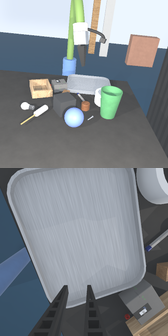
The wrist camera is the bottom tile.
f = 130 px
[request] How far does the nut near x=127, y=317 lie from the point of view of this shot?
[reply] approx. 27.3cm
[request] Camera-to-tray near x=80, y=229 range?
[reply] approx. 21.2cm
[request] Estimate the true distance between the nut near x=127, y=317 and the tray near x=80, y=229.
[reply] approx. 21.4cm
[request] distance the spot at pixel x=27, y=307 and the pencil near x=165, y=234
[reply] approx. 110.2cm
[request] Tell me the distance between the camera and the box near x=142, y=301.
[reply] approx. 22.2cm
